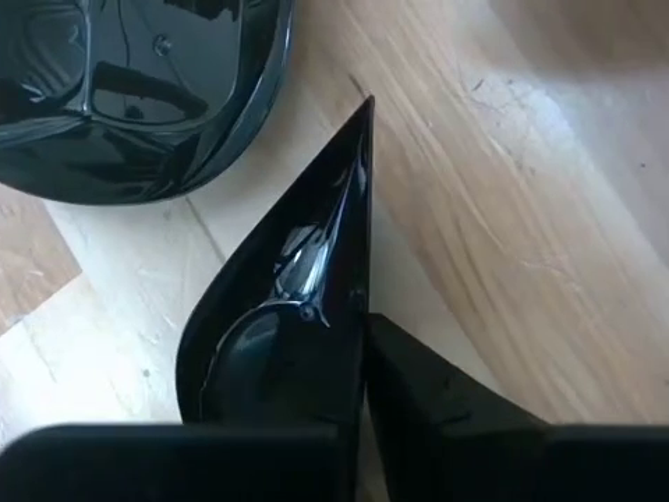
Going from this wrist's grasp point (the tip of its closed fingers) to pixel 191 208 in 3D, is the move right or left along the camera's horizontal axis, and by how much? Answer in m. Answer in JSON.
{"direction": "left", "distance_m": 0.046}

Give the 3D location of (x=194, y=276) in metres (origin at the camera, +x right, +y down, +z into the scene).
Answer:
(-0.040, 0.007, 0.125)

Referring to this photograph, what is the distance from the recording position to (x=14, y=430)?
5.79 inches

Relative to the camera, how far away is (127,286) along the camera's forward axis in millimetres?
131

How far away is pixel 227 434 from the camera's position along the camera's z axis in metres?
0.034

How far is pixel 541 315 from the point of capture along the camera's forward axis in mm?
106

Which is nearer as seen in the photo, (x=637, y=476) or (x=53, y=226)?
(x=637, y=476)

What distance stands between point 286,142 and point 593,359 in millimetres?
89

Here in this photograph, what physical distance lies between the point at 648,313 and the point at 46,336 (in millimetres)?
167

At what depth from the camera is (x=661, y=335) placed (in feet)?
0.331

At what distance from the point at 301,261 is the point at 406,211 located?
1.11 inches

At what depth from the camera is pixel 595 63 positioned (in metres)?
0.098

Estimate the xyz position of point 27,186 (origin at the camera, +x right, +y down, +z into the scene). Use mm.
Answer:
(-79, -17, 112)

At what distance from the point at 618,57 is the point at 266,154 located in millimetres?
82

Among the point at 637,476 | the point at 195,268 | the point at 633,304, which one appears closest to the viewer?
the point at 637,476

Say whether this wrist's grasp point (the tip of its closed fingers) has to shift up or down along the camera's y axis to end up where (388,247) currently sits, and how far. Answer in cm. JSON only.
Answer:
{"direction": "up", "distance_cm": 2.0}

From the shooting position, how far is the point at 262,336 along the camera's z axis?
0.112m

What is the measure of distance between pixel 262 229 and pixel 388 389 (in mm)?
51

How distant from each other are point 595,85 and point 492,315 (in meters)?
0.055

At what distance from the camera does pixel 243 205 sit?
0.120 m

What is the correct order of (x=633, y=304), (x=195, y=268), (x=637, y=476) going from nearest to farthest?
(x=637, y=476), (x=633, y=304), (x=195, y=268)

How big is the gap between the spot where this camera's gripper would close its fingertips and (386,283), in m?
0.013

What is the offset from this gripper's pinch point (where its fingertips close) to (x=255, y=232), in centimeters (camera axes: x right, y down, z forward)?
(-2.6, -2.4, 0.2)

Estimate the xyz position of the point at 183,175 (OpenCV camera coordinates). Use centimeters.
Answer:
(-3.9, -1.9, 11.4)

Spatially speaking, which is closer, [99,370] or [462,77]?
[462,77]

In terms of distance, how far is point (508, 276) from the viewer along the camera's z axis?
0.107 m
